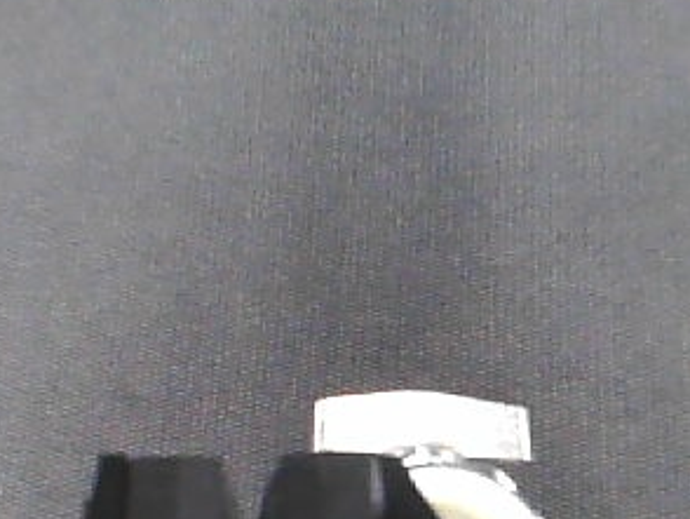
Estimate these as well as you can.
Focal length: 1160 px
Between the surface at (259,62) and the surface at (174,22), the distance is 1.2 in.
Between the surface at (651,454) and the surface at (651,90), the distance is 4.0 in.
Between the surface at (449,45) and the surface at (442,278), the distance is 3.0 in.
Relative to the camera, the surface at (449,45) sits at a depth of 13.6 in.
Relative to the camera, the surface at (259,62) sits at a depth of 13.8 in.
In camera coordinates, the surface at (346,315) has a depth of 12.6 in.
